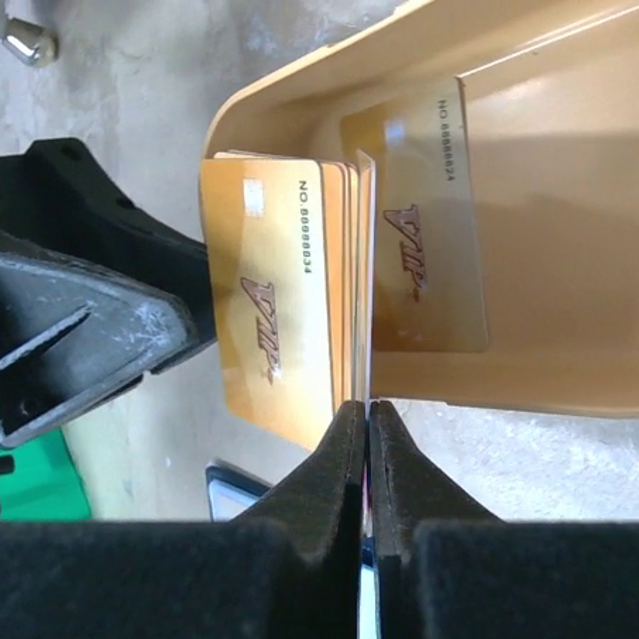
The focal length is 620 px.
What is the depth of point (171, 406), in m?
0.38
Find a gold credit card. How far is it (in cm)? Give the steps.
Position in the image: (409, 130)
Edge pixels: (399, 96), (429, 350)
Apparent span = √((429 - 399)² + (350 - 96)²) = 256 px
Physical span ≈ 8.6 cm
Distance from the camera = focal length × physical span / apparent span = 620 × 8.6 / 256 = 20.8 cm
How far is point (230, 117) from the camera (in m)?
0.20
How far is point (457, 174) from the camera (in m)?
0.19
